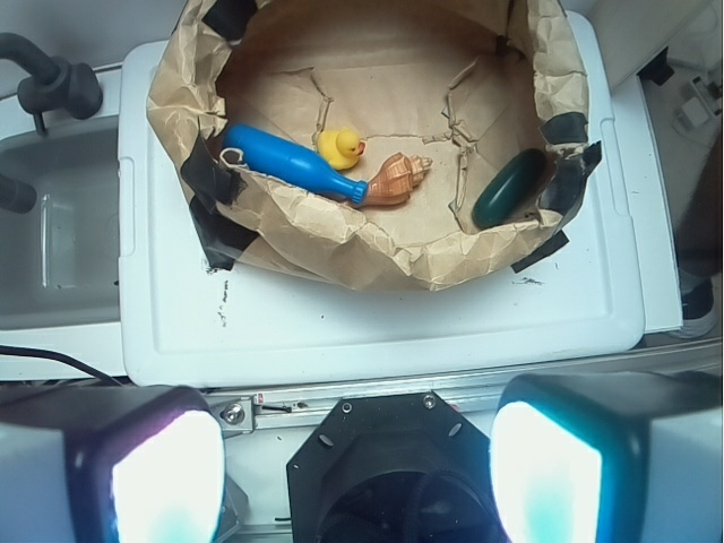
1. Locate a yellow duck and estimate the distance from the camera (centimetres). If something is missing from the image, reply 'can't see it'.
<339, 146>, 28.6 cm
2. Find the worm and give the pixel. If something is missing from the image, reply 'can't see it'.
can't see it
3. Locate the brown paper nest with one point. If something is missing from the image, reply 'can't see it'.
<372, 243>
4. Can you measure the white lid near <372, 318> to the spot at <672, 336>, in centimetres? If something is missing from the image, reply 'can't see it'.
24.4 cm
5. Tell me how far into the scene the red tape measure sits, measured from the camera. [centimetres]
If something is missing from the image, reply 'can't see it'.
can't see it
